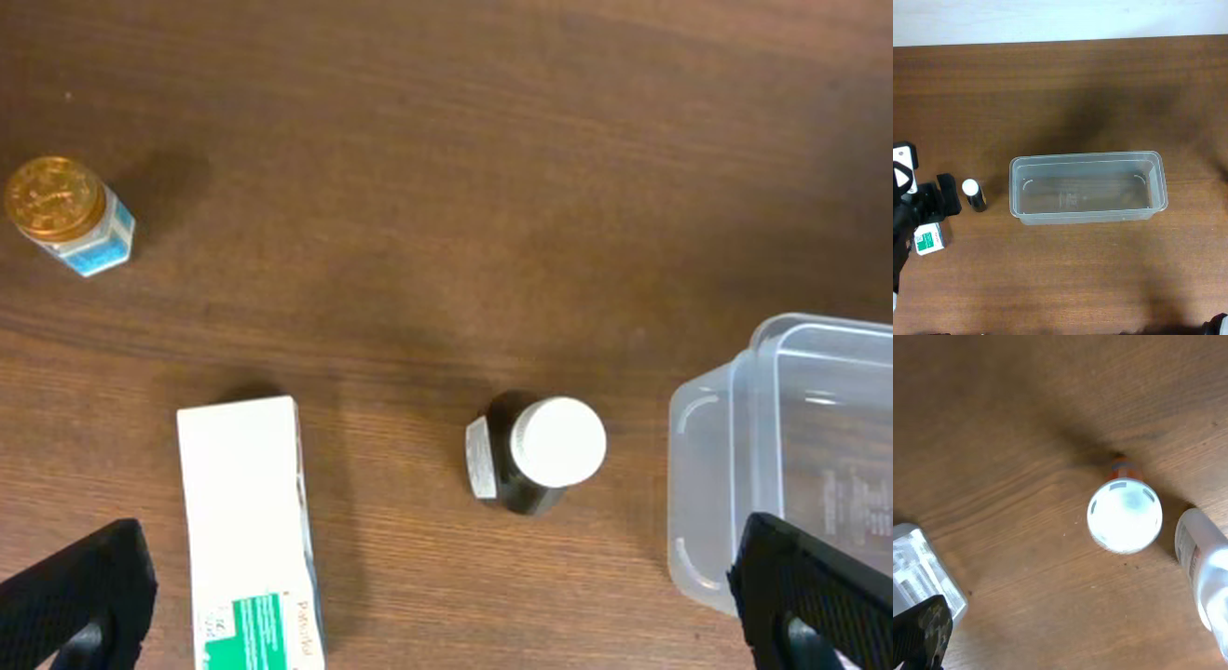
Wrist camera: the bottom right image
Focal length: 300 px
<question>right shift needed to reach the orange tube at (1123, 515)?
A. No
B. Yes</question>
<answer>B</answer>
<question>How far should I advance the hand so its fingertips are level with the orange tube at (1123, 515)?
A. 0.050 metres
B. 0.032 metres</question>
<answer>A</answer>
